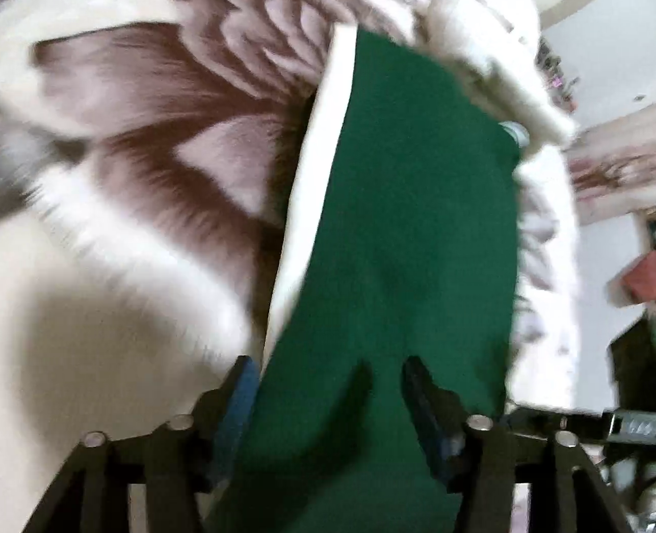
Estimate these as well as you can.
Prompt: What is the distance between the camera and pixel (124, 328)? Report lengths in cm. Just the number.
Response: 14.9

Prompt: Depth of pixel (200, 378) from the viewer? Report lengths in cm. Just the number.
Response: 16.7

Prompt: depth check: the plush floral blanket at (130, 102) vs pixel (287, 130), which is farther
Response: pixel (287, 130)

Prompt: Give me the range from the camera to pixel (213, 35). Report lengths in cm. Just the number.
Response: 20.3

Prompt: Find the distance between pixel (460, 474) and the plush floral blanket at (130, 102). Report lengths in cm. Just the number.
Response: 26.0

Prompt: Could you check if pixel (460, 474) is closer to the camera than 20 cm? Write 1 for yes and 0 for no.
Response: 1

